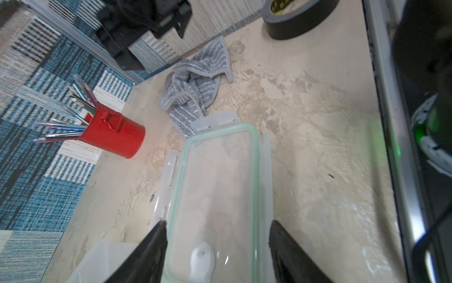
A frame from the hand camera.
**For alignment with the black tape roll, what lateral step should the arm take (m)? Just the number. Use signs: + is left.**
-0.105

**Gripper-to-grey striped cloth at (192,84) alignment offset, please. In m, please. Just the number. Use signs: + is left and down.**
[+0.055, -0.032]

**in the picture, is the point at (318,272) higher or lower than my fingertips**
lower

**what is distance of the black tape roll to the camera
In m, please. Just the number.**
0.227

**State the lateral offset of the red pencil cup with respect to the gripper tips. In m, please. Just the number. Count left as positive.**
+0.236

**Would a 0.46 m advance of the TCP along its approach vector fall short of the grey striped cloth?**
no

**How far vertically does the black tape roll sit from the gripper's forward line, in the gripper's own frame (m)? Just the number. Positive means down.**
-0.120

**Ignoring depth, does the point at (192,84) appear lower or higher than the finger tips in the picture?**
higher

